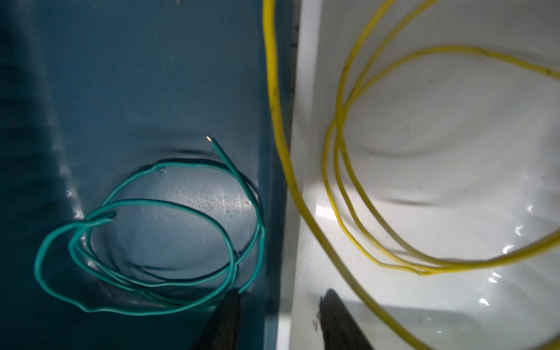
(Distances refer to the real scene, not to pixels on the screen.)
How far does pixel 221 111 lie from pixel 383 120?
3.81 inches

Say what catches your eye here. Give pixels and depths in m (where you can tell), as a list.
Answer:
- teal-green cable (188,164)
- yellow cable (457,48)
- white tray (457,154): 0.135 m
- blue tray (130,68): 0.131 m

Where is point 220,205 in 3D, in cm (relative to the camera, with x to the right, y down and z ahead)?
(-4.1, 2.0, 15.6)

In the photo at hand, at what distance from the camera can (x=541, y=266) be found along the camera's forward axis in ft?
0.502

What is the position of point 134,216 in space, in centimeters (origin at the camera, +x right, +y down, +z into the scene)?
(-10.4, 2.8, 16.0)

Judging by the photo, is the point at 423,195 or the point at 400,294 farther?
the point at 400,294

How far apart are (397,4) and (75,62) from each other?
18.3 centimetres

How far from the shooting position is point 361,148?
138 mm

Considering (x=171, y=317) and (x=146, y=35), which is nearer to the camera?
(x=146, y=35)

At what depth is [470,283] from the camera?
0.529 feet

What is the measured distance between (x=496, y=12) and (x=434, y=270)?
0.486 feet

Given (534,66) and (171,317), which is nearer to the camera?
(534,66)

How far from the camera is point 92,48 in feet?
0.425

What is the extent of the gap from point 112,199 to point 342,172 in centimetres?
16.0

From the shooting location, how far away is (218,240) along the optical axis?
0.164m

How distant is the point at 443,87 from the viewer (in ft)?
0.408

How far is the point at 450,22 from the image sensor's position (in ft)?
0.378

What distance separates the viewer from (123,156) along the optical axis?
14.7 centimetres
